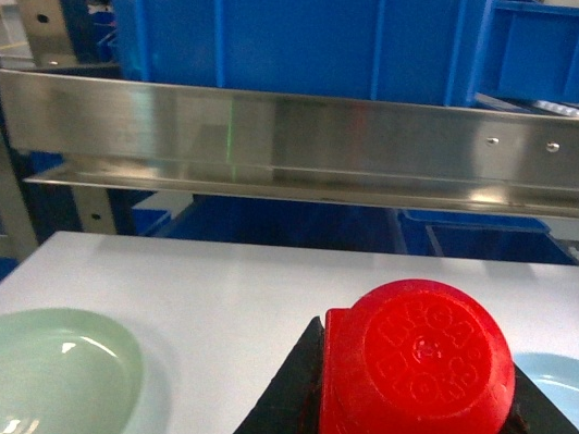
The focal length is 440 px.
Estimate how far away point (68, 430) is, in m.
0.280
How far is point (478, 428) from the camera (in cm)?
6.2
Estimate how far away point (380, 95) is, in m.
0.384
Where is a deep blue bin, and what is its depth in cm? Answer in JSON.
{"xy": [362, 31], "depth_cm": 35.9}
